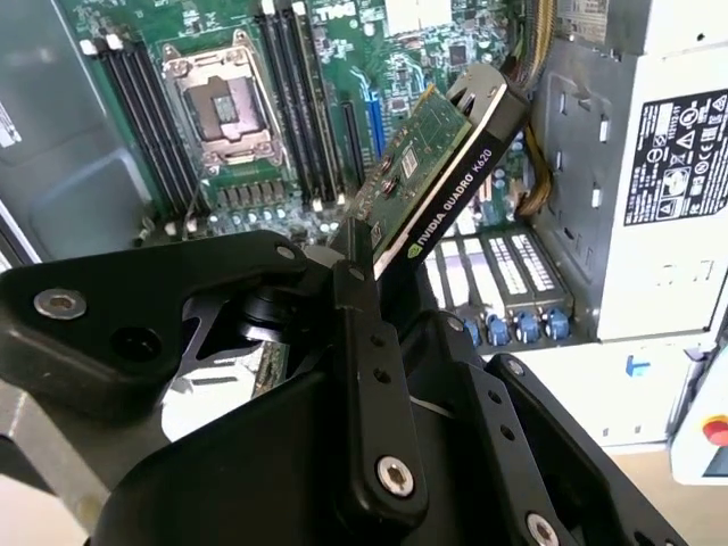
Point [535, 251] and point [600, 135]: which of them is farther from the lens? point [535, 251]
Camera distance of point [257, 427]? 6.8 cm
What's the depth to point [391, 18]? 31.4 cm
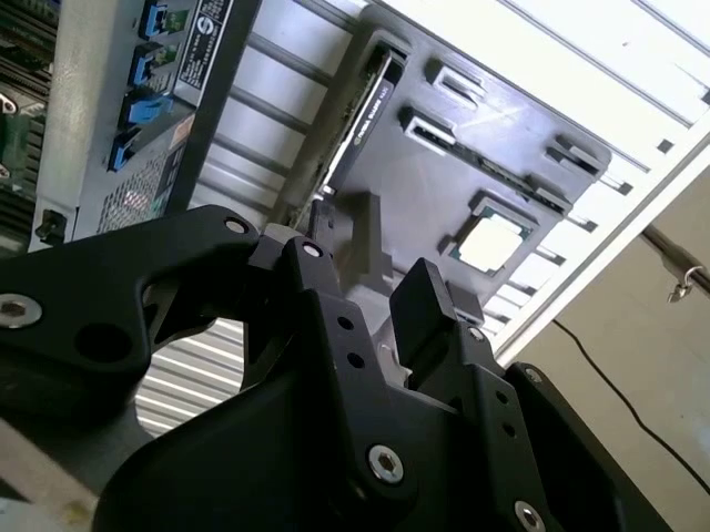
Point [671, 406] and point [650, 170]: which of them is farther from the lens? point [671, 406]
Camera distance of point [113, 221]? 23.9 cm
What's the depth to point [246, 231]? 11.1 cm
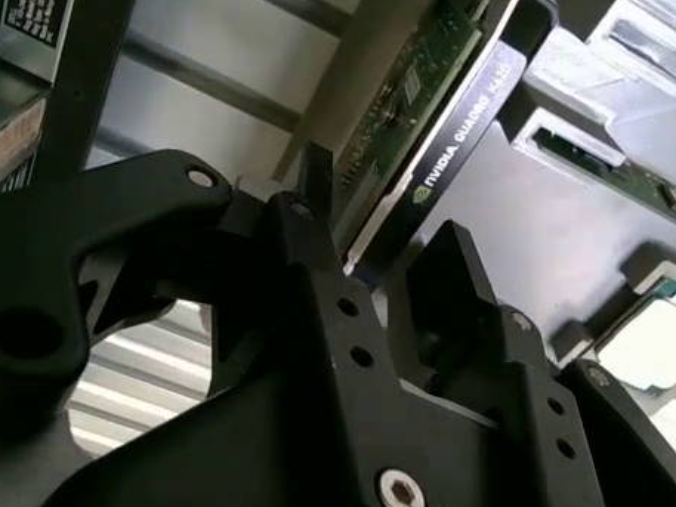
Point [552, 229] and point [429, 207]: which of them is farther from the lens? point [552, 229]
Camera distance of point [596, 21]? 15.8 cm
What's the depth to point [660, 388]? 25.2 cm
